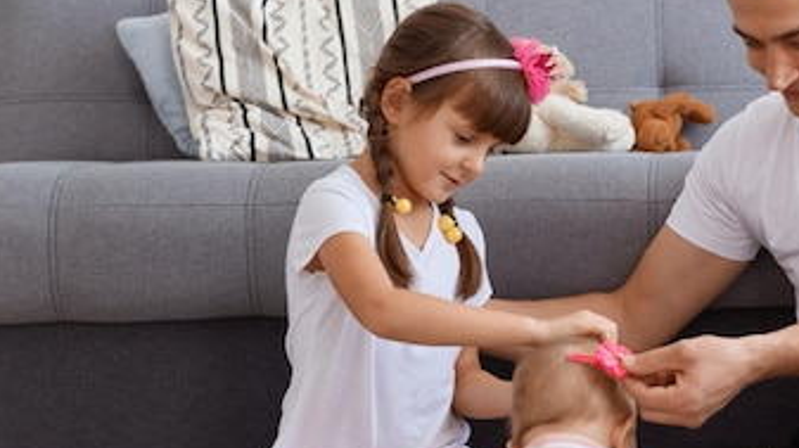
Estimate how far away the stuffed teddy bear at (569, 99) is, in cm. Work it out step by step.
Edges: (507, 148), (632, 148)
Physical size ≈ 19.7 cm
Size in pixels = 632 - 507 = 125 px
Focal length ≈ 1690 px
Depth = focal length · physical size / size in pixels = 1690 · 19.7 / 125 = 266.3 cm
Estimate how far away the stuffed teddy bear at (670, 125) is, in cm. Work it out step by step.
Edges: (629, 118), (716, 118)
Physical size ≈ 14.2 cm
Size in pixels = 716 - 629 = 87 px
Depth = focal length · physical size / size in pixels = 1690 · 14.2 / 87 = 275.8 cm
